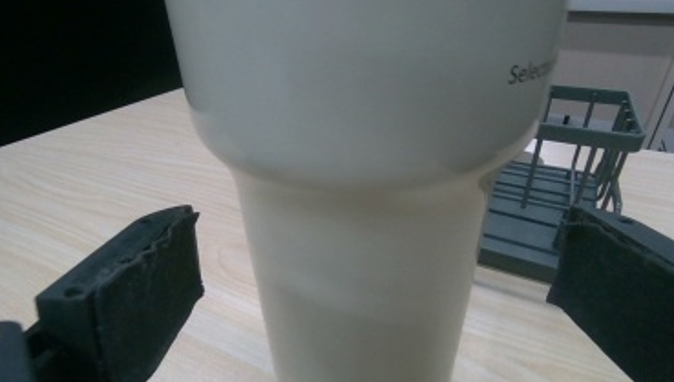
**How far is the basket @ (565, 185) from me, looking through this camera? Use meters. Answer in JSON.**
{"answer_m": 0.307}

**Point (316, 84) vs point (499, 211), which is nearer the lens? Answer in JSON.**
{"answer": "point (316, 84)"}

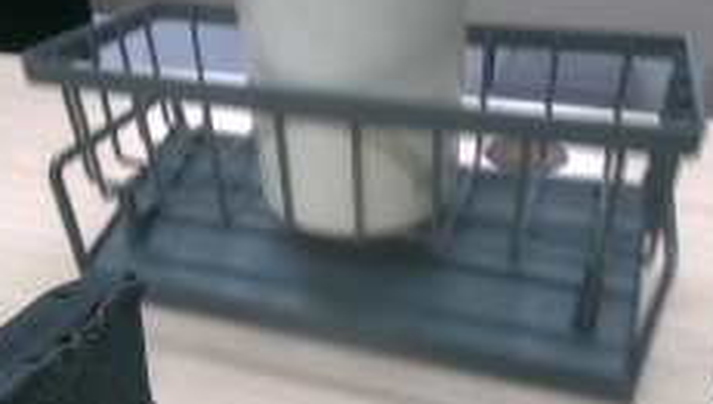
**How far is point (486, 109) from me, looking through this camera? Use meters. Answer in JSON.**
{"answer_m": 0.201}

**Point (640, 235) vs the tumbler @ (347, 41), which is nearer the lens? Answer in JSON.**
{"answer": "tumbler @ (347, 41)"}

